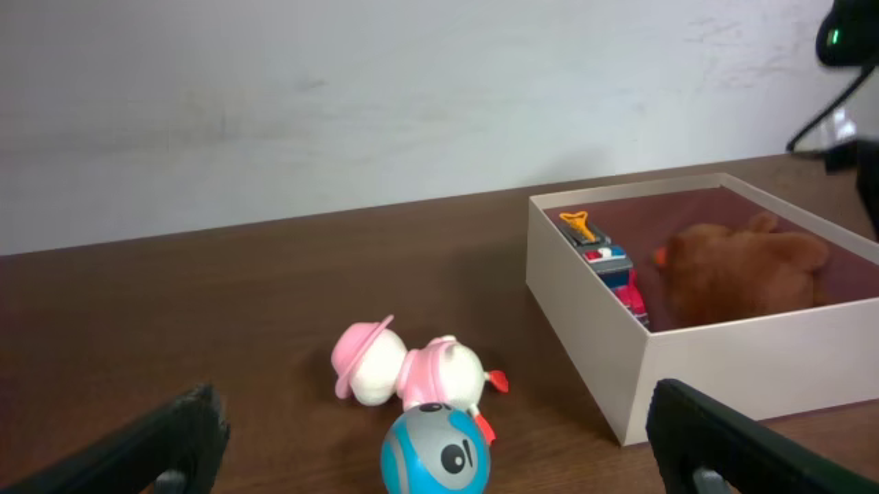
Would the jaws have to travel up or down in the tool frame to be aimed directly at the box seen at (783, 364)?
Down
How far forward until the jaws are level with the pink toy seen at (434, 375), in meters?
0.149 meters
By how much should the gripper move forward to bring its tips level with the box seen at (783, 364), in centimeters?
13.0 centimeters
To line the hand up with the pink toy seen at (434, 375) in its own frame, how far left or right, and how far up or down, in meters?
Left: 0.004 meters, down: 0.126 meters
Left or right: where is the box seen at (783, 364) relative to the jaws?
Right
